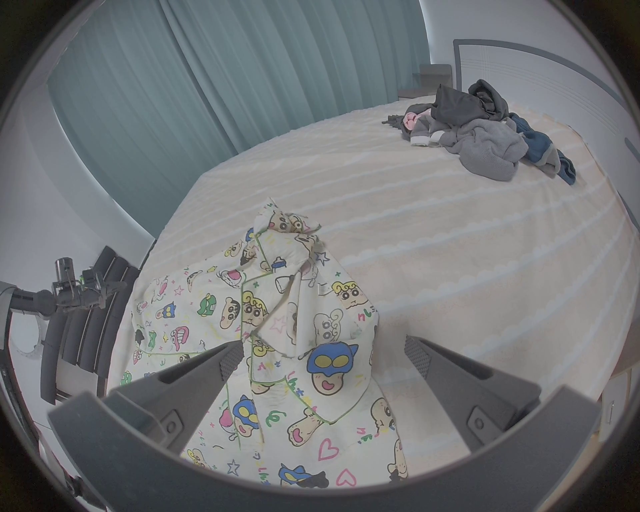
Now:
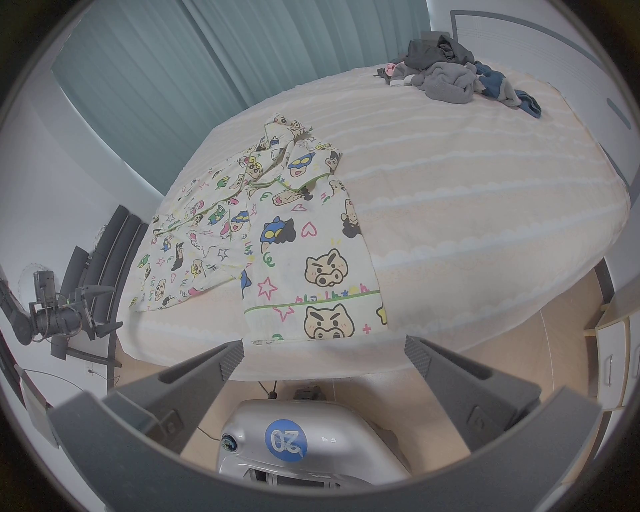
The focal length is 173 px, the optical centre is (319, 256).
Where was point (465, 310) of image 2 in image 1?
out of view
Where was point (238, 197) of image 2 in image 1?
hidden
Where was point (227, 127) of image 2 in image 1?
[213, 180]
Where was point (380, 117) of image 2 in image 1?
[422, 218]
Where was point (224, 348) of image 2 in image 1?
on the gripper
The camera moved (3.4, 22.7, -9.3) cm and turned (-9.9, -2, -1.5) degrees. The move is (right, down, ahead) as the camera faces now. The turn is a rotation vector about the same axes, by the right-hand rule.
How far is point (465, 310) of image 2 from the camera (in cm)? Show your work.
Same point in image 1: out of view, so can't triangulate
Depth by eye ≈ 13.8 cm
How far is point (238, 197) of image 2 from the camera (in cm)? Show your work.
Same point in image 1: hidden, so can't triangulate
Depth by eye ≈ 31.8 cm
